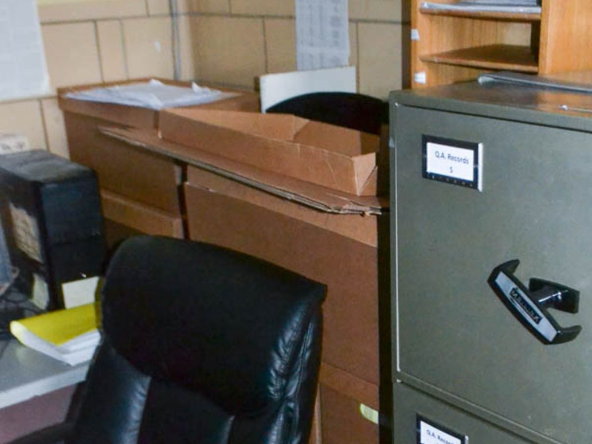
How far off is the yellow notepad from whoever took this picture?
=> about 2.60 m
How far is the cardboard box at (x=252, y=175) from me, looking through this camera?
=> about 2.18 m
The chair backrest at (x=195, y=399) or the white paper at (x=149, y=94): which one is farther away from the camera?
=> the white paper
